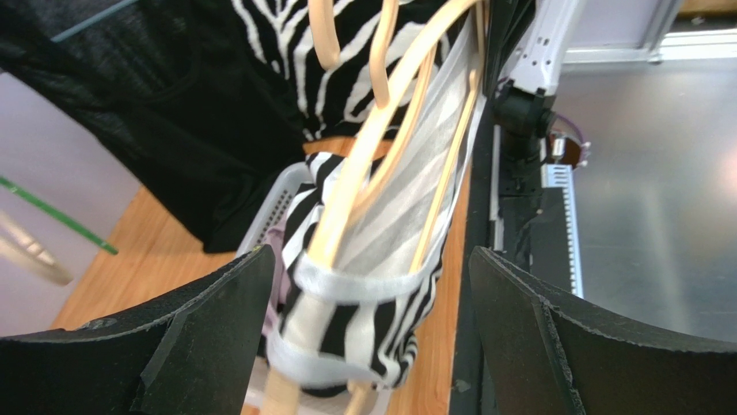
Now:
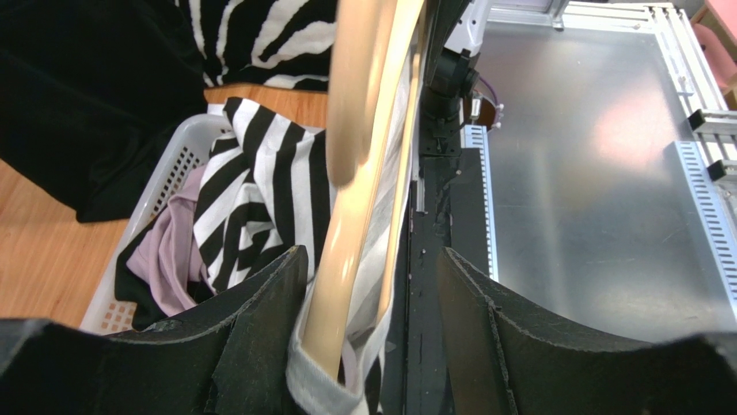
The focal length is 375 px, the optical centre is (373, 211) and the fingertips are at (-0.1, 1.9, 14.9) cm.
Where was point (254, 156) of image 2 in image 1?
[322, 186]
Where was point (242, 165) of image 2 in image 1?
[316, 198]
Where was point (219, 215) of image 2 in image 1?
[300, 242]
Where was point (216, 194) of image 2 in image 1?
[298, 223]
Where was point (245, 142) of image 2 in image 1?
[317, 180]
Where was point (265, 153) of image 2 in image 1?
[330, 180]
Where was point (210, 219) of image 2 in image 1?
[293, 245]
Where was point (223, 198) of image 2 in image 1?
[303, 226]
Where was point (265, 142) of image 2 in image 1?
[331, 175]
